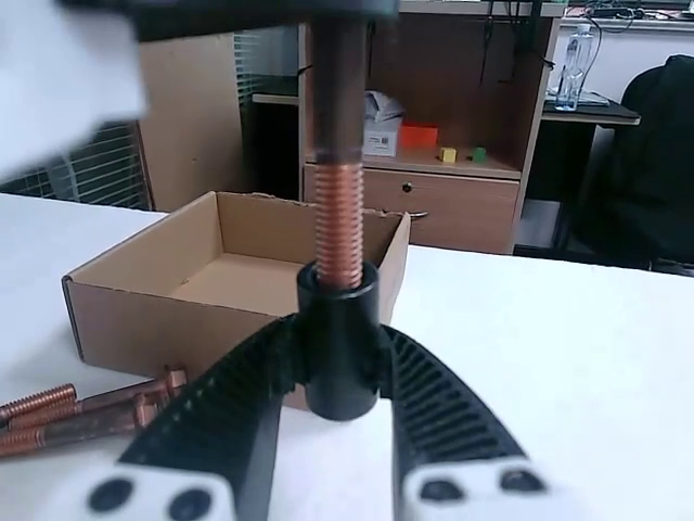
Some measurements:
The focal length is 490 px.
- deeper object, the short black sleeve at 337,304 vs the surface at 648,92: surface at 648,92
- the surface at 491,199 camera range (cm): 116.5
- lens-to-surface at 579,134 distance (cm): 189.4
